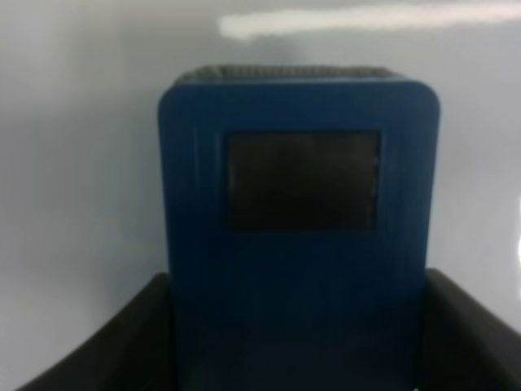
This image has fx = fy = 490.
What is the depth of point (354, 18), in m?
0.125
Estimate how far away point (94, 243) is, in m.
0.131
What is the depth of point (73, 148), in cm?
12.7
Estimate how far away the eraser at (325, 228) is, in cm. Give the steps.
Real span ≈ 5.0 cm
Opposite edges: (167, 228), (428, 228)
Span in the image = 428 - 167 = 261 px
Distance = focal length · real span / span in the image = 490 · 5.0 / 261 = 9.4 cm
